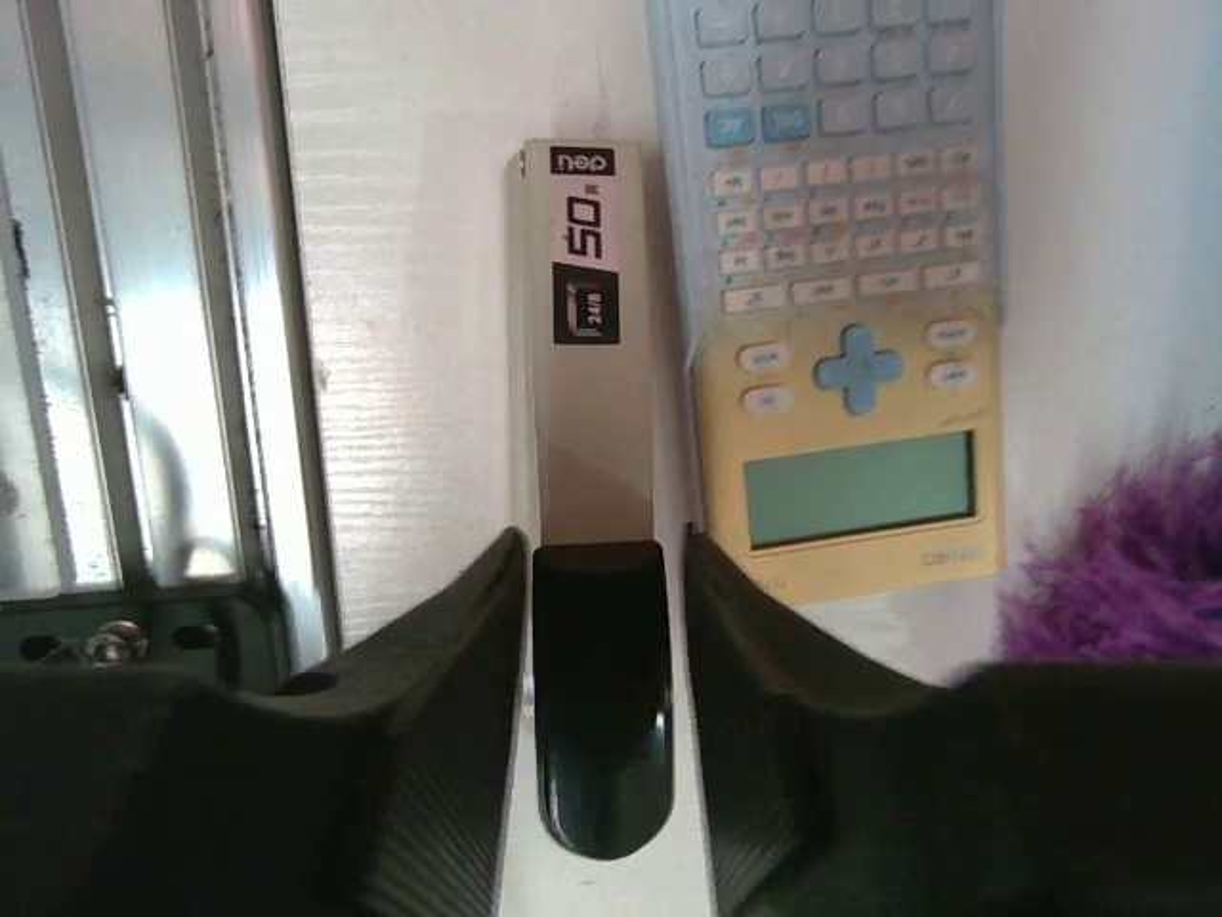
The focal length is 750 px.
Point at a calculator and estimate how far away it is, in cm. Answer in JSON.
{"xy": [829, 125], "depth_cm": 16.7}
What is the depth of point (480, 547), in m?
0.19
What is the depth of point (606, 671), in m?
0.14
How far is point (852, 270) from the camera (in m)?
0.17
